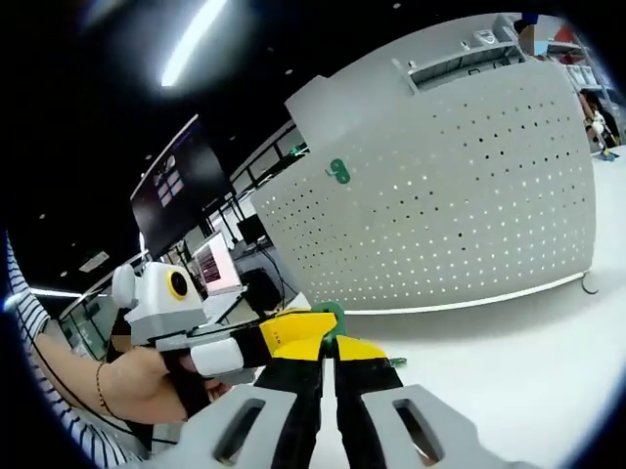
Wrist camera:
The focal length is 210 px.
Query: closer to camera: the spot at pixel [248, 212] or the spot at pixel [245, 69]?
a: the spot at pixel [245, 69]
b: the spot at pixel [248, 212]
Result: a
Query: Which would the camera see as farther away: the spot at pixel [210, 250] or the spot at pixel [411, 369]?
a: the spot at pixel [210, 250]
b: the spot at pixel [411, 369]
Result: a
Query: Camera-to-spot at pixel [179, 155] range?
a: 1.94 m
b: 0.31 m
c: 0.58 m
d: 1.06 m
Result: c
